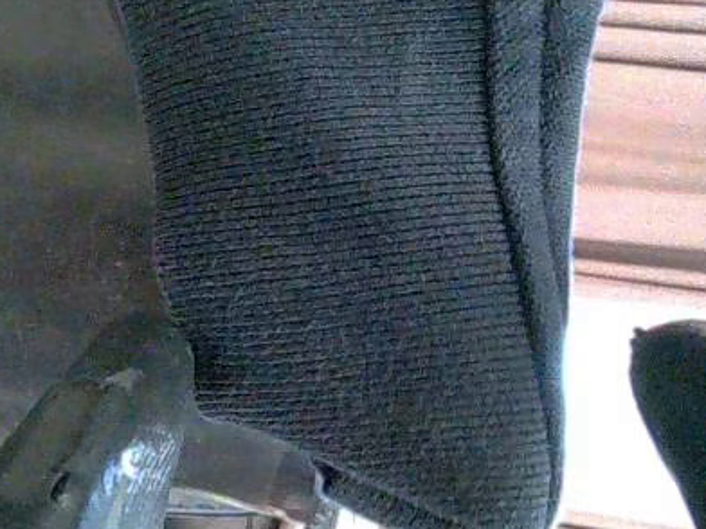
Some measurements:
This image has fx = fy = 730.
**What is the depth separation between the spot at (209, 90) and the spot at (660, 290), the farther of the two? Report lengths in inches. Round it. Leave out the unit.**
33

**Estimate depth: the spot at (474, 105). Report lengths in inches. Round it. Leave out the unit.**
4

**I'd like the distance from the camera to the knitted hem at pixel (337, 209). Report lengths in inches. Round it. Leave out the unit.**
4

**So how far away from us is the spot at (353, 98) in this picture? Report lengths in inches. Round it. Leave out the unit.**
4

